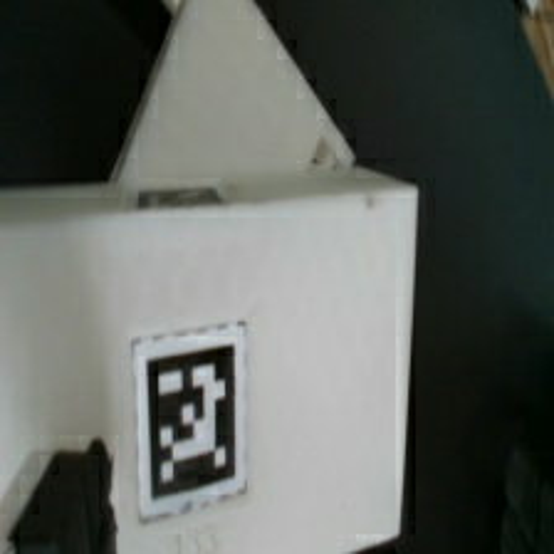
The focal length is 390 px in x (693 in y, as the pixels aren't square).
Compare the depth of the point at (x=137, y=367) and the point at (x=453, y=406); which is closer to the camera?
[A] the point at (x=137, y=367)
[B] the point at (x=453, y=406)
A
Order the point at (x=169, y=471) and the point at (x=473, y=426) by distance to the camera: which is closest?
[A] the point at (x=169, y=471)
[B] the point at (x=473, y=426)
A
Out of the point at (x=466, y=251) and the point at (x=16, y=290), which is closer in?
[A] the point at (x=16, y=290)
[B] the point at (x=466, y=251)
A
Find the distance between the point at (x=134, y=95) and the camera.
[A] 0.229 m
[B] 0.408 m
A
